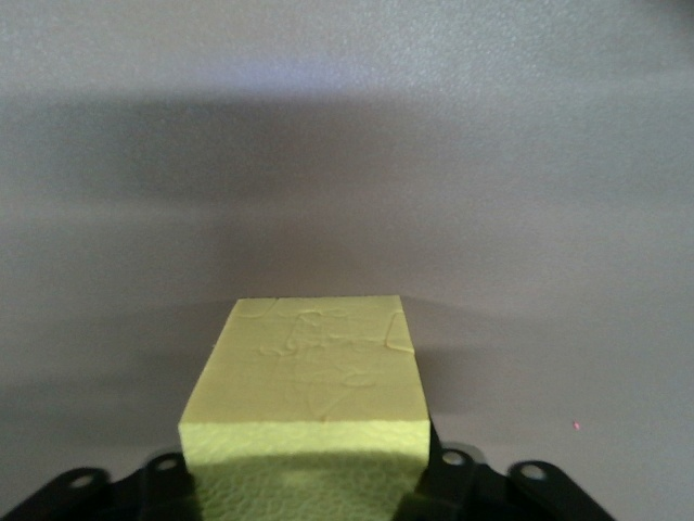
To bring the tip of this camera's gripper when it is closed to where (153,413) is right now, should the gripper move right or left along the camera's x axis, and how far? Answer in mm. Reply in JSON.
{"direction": "left", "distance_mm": 70}

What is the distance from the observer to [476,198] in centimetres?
13.8

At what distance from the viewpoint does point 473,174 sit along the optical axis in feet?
0.44

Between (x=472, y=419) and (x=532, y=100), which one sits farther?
(x=472, y=419)

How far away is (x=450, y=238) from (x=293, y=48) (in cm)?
7.7

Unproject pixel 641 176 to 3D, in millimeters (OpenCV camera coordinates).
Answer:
(95, -28, 135)

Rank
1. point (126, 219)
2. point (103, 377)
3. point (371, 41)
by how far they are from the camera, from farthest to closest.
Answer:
point (103, 377) → point (126, 219) → point (371, 41)

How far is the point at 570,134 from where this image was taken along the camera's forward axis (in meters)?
0.13

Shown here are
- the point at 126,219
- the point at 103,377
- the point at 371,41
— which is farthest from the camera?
the point at 103,377

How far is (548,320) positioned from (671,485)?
0.356ft

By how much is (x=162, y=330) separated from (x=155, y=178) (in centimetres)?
5.7

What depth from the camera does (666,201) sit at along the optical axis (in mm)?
138

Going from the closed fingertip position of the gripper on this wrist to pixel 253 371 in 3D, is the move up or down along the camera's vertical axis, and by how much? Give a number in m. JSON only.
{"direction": "up", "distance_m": 0.030}

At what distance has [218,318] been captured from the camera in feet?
0.51

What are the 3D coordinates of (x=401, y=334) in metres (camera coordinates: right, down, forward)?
(0.016, 0.022, 0.129)

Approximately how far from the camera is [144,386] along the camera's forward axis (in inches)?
6.56

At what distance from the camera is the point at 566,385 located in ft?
0.54

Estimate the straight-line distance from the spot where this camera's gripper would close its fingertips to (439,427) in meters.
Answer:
0.05

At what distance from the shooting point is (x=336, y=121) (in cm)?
12.9

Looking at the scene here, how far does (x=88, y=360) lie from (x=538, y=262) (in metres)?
0.17

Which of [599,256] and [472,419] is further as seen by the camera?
[472,419]

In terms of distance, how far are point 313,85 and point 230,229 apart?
0.05 meters

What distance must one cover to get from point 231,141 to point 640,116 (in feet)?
0.42

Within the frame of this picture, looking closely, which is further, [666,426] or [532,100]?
[666,426]

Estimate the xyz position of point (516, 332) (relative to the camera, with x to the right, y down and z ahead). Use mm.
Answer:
(63, 26, 157)

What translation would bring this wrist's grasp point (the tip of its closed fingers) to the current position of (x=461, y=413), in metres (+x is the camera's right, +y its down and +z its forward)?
(0.057, 0.002, 0.007)

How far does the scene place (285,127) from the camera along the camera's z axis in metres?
0.13
